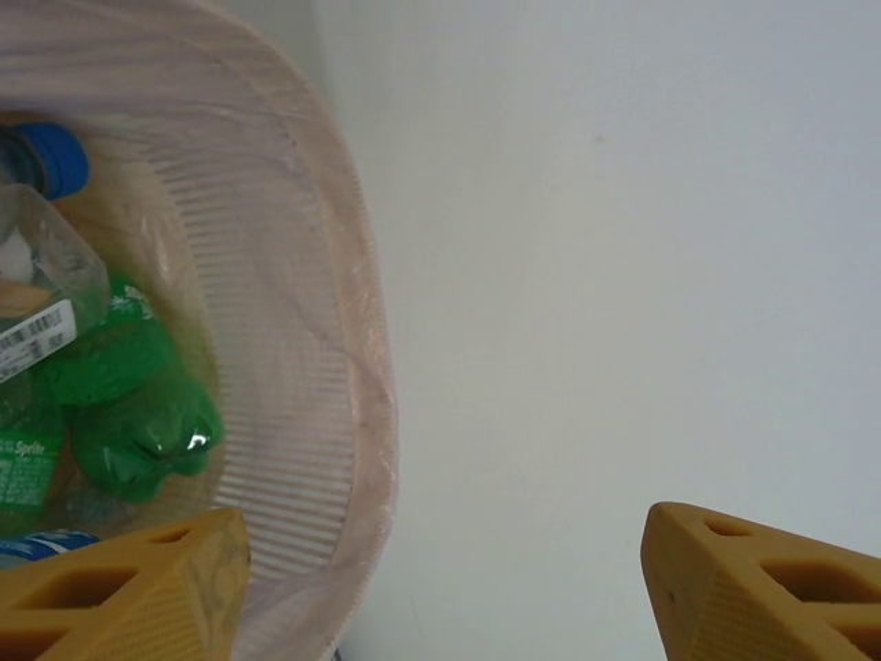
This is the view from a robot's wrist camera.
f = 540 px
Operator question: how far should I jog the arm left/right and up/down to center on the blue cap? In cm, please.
16.2 cm left, 4.3 cm up.
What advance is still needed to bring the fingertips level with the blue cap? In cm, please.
16.5 cm.
